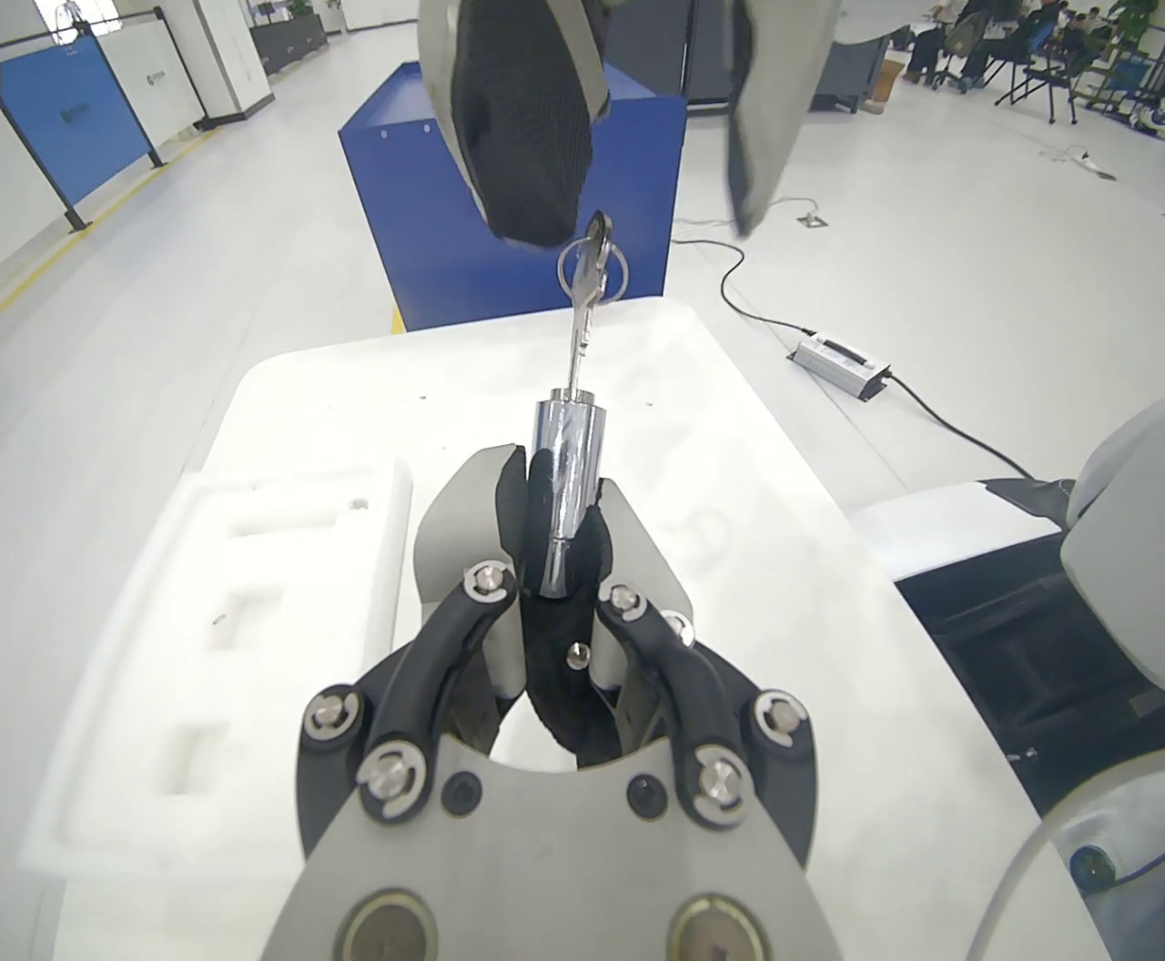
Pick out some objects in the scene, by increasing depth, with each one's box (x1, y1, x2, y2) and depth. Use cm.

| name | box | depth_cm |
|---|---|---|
| white foam tray | [22, 462, 411, 881] | 24.7 |
| blue partition panel | [339, 64, 686, 330] | 59.4 |
| silver power adapter | [789, 333, 890, 401] | 129.7 |

